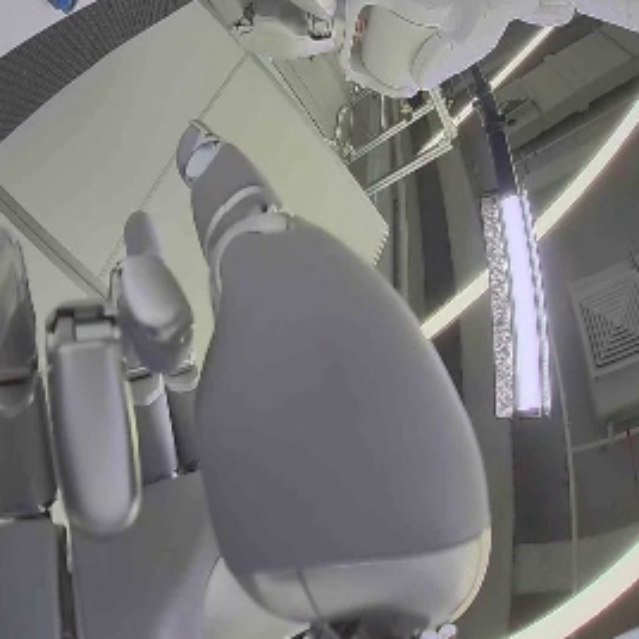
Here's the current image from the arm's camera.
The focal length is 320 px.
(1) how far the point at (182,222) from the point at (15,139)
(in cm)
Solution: about 65.2 cm
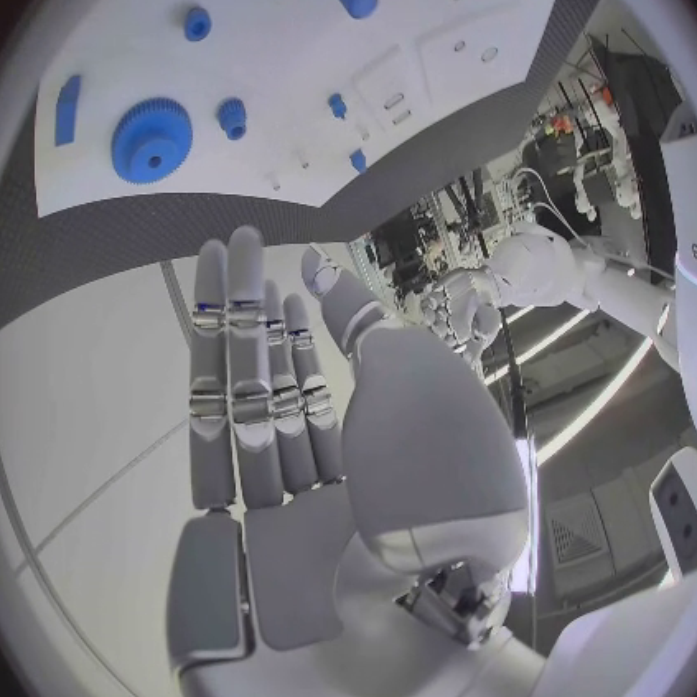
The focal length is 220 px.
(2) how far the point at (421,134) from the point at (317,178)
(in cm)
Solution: about 18.2 cm
